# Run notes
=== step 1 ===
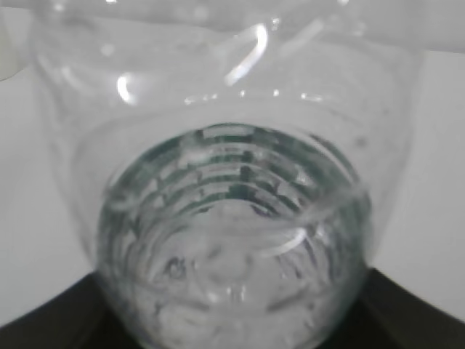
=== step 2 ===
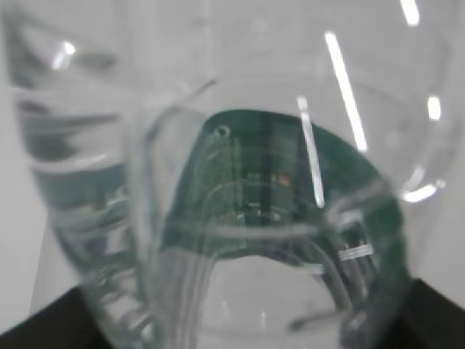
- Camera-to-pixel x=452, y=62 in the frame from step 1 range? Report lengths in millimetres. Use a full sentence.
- From the look of it, pixel x=452, y=62 in the frame from step 1 is 409 mm from the camera.
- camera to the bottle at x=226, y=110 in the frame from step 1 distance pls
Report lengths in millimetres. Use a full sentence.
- The camera is separated from the bottle at x=226, y=110 in the frame from step 1 by 352 mm.
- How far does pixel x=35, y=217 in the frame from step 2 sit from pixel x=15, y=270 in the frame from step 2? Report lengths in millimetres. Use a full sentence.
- distance from pixel x=15, y=270 in the frame from step 2 to pixel x=35, y=217 in the frame from step 2 is roughly 46 mm
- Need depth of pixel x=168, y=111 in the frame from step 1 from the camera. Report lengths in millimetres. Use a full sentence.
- The depth of pixel x=168, y=111 in the frame from step 1 is 351 mm.
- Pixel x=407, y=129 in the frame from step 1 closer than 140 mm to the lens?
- no
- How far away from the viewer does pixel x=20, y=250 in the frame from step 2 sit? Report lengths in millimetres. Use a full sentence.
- The estimated depth of pixel x=20, y=250 in the frame from step 2 from the camera is 375 mm.
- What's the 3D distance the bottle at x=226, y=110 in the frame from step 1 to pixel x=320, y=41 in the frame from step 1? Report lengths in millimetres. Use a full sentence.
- A straight line from the bottle at x=226, y=110 in the frame from step 1 to pixel x=320, y=41 in the frame from step 1 would be 169 mm long.
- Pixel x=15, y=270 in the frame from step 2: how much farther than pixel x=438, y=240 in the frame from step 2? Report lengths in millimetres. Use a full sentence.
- The distance from the camera to pixel x=15, y=270 in the frame from step 2 exceeds that to pixel x=438, y=240 in the frame from step 2 by 117 mm.
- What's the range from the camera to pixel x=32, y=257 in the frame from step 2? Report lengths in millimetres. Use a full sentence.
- Seen from the camera, pixel x=32, y=257 in the frame from step 2 lies at a depth of 373 mm.
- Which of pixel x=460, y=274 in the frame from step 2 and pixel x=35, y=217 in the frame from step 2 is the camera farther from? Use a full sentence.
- Comparing pixel x=35, y=217 in the frame from step 2 and pixel x=460, y=274 in the frame from step 2, the more distant object is pixel x=35, y=217 in the frame from step 2.
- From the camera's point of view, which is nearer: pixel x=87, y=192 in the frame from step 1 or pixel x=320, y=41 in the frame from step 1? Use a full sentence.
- Between pixel x=320, y=41 in the frame from step 1 and pixel x=87, y=192 in the frame from step 1, the nearer to the camera turns out to be pixel x=87, y=192 in the frame from step 1.
